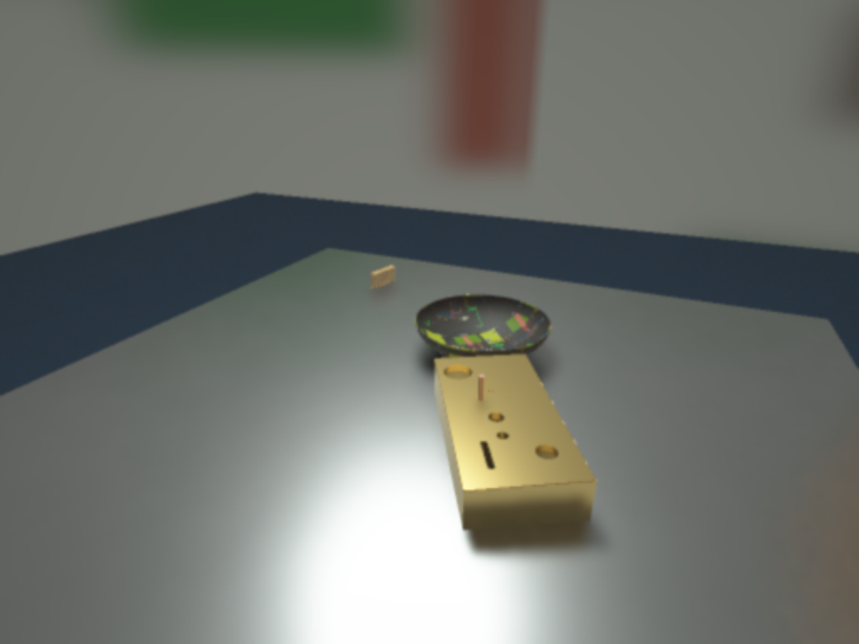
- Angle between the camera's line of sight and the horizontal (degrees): 25
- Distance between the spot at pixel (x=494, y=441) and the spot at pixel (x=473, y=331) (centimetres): 30.9
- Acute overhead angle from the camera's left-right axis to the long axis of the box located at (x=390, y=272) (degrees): 51
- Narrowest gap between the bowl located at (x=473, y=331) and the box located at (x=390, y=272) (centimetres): 19.7
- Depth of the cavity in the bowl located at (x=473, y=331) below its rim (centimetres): 4.2
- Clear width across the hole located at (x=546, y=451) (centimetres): 2.0
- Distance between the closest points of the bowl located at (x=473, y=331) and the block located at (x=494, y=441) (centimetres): 0.6
